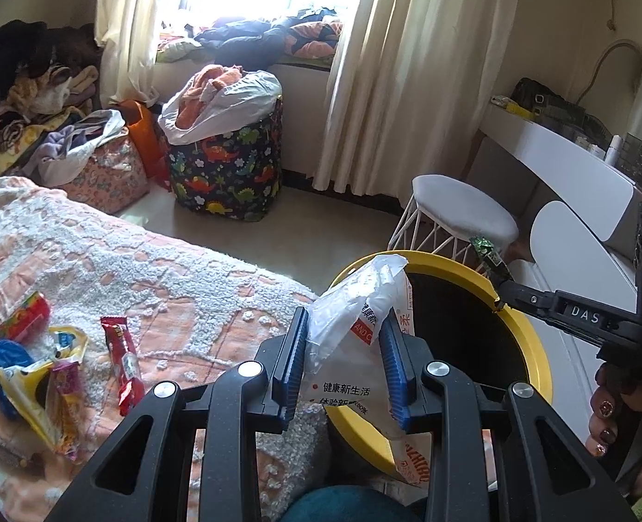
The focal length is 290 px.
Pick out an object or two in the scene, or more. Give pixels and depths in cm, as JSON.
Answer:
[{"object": "yellow-rimmed trash bin", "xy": [533, 341], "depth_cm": 26.2}, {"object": "dinosaur-print laundry basket", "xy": [230, 167], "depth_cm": 99.8}, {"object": "white vanity desk", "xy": [572, 162], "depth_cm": 45.4}, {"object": "bed", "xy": [156, 269], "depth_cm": 27.6}, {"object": "white plastic bag", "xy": [359, 311], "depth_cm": 10.2}]

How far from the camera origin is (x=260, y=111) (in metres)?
0.916

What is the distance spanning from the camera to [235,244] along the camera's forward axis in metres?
1.096

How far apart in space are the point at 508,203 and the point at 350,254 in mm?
869

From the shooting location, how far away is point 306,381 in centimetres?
9.9

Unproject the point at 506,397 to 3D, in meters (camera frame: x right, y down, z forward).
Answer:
(0.053, 0.041, 0.063)

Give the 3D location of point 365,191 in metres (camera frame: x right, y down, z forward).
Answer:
(0.209, -0.324, 1.303)

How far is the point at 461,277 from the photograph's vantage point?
330mm

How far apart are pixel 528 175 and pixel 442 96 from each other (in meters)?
0.610

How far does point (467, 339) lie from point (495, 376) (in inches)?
2.66

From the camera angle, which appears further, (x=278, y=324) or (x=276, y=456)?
(x=278, y=324)

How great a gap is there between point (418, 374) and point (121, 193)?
56.41 inches

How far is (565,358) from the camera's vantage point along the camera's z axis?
390 mm

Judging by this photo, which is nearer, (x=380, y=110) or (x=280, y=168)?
(x=380, y=110)

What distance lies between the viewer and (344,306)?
0.344ft

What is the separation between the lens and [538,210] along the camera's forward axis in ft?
3.549

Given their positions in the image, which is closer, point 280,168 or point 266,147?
point 266,147

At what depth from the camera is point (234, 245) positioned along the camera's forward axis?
109.0 cm
